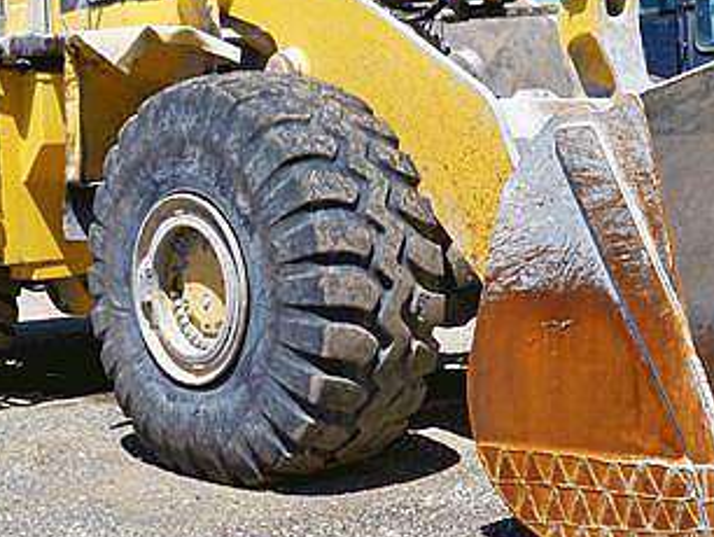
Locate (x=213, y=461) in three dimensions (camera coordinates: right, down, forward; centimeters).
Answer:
(-47, 63, 514)

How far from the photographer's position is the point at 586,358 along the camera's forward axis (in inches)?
156

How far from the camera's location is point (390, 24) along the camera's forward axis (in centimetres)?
513

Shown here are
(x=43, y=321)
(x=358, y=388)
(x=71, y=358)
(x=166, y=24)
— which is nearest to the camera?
(x=358, y=388)

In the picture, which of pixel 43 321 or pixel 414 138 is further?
pixel 43 321

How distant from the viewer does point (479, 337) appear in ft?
13.8

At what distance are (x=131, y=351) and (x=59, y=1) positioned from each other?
2112 millimetres

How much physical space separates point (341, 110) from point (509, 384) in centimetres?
127

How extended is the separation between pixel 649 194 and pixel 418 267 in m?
0.98

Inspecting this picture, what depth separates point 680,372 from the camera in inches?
149

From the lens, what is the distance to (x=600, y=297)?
391cm

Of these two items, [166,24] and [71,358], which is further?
[71,358]

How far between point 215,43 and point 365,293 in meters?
1.60

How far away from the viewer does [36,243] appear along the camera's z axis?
6795mm

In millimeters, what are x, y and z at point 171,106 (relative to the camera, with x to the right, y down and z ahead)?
(-640, -561, 5363)

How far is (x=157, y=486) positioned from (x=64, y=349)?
3893 mm

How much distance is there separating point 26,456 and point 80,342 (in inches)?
131

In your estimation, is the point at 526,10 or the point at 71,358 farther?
the point at 71,358

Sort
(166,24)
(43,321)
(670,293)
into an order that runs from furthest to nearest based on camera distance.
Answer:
(43,321)
(166,24)
(670,293)

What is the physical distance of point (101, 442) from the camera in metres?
6.21

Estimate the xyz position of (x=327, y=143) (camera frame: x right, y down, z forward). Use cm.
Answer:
(-9, -39, 486)

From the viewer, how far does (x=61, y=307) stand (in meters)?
7.24

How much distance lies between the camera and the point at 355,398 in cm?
474
